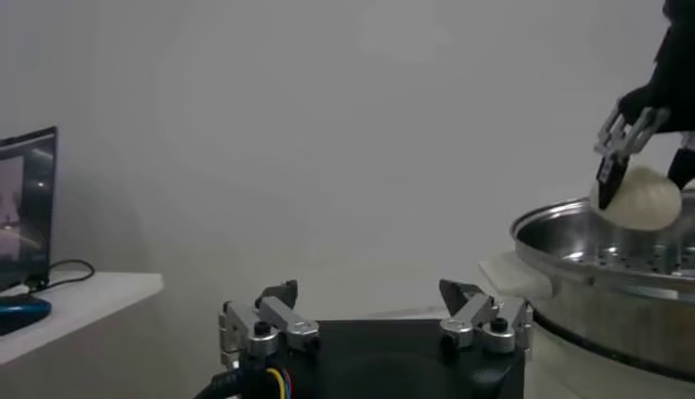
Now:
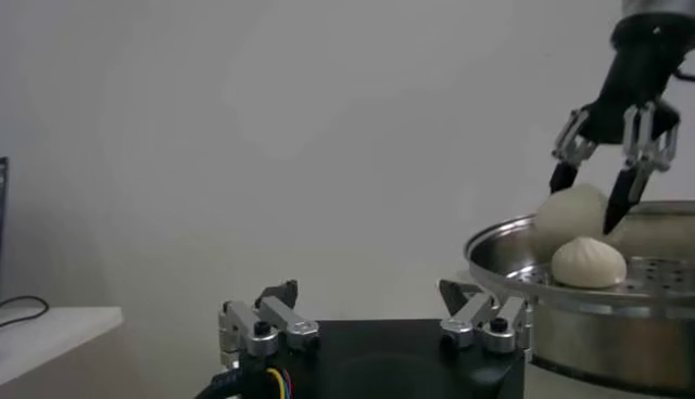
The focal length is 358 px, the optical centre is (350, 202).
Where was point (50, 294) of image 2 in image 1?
[96, 257]
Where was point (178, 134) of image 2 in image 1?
[215, 108]
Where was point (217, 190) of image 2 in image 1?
[252, 164]
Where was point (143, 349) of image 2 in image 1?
[179, 317]
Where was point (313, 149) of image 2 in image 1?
[348, 124]
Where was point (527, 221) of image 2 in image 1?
[579, 205]
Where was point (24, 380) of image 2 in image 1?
[73, 337]
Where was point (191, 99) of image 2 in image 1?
[228, 72]
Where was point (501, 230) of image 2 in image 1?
[551, 212]
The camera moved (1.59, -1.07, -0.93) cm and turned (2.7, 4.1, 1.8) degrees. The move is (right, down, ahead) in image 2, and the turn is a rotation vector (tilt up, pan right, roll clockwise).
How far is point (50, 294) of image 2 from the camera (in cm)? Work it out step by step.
Match in image 1: (96, 257)
Lens distortion: small
Corrected for the turn = (96, 257) rotated by (-2.7, -4.1, -1.8) degrees = (55, 287)
Disparity in y = 287 − 294 = -7 px, too small to triangulate
Depth ≈ 73.1 cm
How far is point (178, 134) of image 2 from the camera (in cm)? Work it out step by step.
Match in image 1: (215, 108)
Lens distortion: small
Corrected for the turn = (215, 108) rotated by (-2.7, -4.1, -1.8) degrees = (184, 128)
Disparity in x = 184 − 178 = 6 px, too small to triangulate
Depth ≈ 67.7 cm
